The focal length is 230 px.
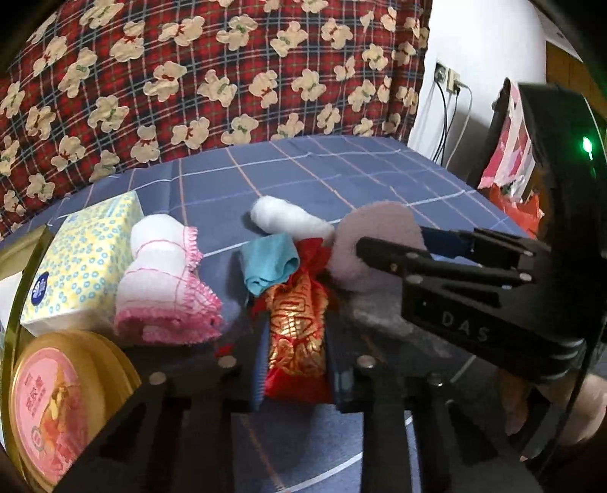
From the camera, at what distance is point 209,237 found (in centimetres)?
20.4

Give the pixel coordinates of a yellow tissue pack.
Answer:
(84, 262)

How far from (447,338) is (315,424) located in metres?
0.082

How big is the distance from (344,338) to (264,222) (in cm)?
13.2

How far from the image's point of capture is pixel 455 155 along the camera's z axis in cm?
64.7

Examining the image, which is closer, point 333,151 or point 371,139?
point 333,151

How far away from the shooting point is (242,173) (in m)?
0.308

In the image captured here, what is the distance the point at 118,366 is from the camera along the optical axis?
0.258 feet

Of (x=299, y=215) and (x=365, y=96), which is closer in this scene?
(x=299, y=215)

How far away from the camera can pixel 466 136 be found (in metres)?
0.597

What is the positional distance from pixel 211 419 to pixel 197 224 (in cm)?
20.2

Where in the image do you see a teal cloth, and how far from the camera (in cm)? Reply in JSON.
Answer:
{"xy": [269, 262], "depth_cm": 14.4}

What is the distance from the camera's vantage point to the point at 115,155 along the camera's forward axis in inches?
11.21

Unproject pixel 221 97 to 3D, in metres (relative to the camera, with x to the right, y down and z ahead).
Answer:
(-0.134, -0.289, 0.325)

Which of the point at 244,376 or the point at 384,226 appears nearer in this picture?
the point at 244,376

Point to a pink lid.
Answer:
(49,406)

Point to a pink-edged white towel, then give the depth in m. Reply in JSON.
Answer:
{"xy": [163, 281], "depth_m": 0.112}

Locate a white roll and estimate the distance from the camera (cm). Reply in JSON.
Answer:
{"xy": [285, 218], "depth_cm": 18.7}

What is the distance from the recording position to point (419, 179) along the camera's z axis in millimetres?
350

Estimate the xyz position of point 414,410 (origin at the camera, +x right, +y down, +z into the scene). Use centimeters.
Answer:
(4.0, 5.2, 6.0)

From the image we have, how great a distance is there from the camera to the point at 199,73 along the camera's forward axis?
0.267 metres

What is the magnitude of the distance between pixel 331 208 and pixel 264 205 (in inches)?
3.36
